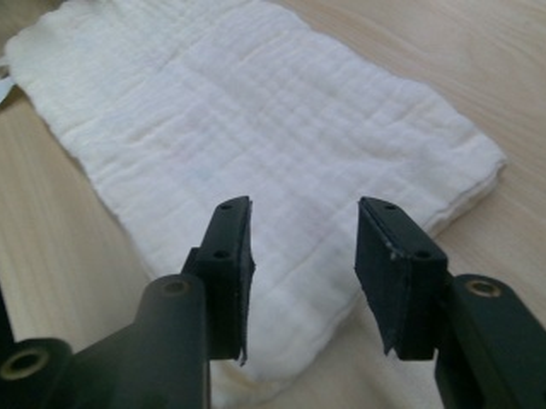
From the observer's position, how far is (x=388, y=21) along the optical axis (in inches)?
8.10

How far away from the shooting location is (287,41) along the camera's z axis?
0.21m

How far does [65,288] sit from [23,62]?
7.06 inches

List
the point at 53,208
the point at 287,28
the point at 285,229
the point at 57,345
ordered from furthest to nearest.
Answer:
the point at 287,28, the point at 53,208, the point at 285,229, the point at 57,345

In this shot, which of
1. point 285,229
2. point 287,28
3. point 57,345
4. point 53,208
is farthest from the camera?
point 287,28

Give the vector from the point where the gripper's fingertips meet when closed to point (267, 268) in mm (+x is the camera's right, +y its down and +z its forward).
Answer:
(-11, 17, 34)

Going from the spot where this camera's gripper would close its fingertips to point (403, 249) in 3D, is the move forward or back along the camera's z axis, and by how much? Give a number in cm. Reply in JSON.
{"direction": "back", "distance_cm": 3.9}

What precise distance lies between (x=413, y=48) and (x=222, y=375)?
0.18 meters

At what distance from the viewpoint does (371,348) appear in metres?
0.12

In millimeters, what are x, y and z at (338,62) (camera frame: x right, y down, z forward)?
(35, -75, 195)

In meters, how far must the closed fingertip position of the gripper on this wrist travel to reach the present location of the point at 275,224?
0.04

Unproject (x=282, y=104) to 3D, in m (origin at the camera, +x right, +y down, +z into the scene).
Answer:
(0.005, -0.051, 0.188)

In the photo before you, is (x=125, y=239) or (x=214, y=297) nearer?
(x=214, y=297)

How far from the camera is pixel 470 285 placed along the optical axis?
0.07 m

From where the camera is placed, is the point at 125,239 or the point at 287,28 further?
the point at 287,28

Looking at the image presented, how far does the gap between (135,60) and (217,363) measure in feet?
0.61

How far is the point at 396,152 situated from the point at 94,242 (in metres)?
0.14

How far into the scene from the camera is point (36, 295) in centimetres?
15.8

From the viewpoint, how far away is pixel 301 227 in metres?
0.15

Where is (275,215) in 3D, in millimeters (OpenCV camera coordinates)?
(1, 5, 157)

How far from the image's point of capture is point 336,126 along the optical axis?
0.574ft

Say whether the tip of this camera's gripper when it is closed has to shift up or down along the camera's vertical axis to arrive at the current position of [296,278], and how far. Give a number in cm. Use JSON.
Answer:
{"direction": "down", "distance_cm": 2.0}

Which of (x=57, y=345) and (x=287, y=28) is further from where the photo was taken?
(x=287, y=28)

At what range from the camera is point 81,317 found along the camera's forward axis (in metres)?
0.15

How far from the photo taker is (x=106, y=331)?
0.14 metres

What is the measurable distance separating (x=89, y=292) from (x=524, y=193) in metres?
0.18
